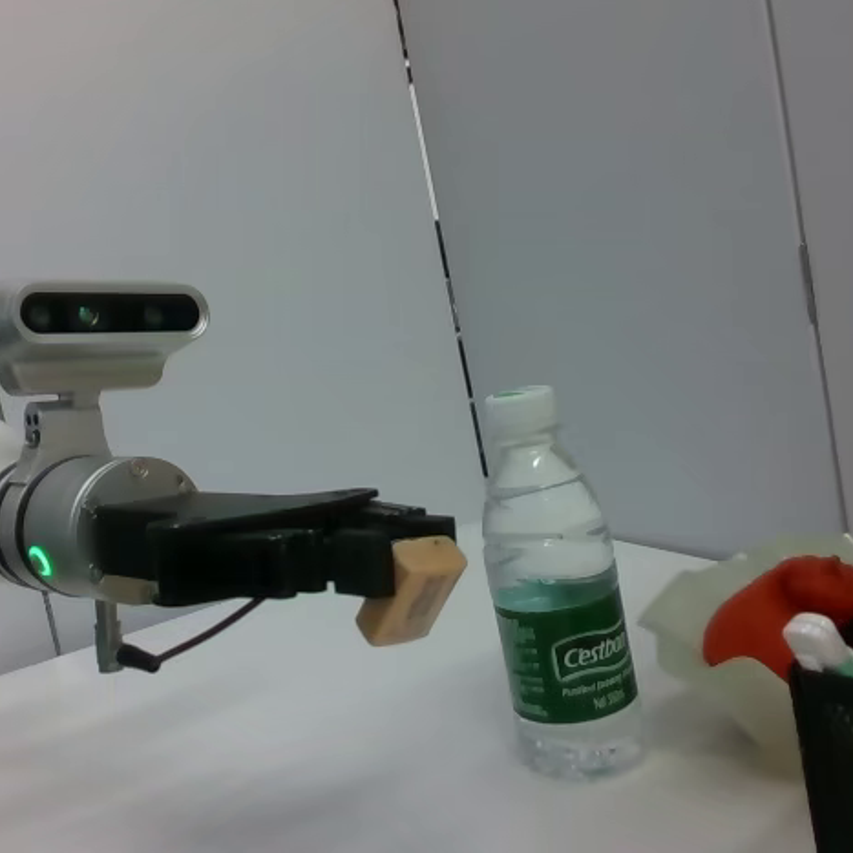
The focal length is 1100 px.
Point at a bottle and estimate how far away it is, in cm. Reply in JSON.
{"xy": [561, 607], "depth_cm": 49.5}
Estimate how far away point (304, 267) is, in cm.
96.3
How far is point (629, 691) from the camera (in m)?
0.510
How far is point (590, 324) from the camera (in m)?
0.853
